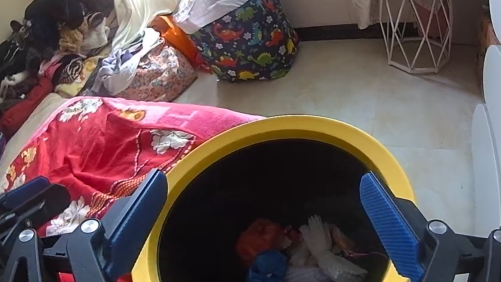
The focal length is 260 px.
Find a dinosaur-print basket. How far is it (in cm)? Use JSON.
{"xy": [253, 43], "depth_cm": 120.7}
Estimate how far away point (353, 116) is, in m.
0.984
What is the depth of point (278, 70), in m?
1.331
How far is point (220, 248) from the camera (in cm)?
31.5
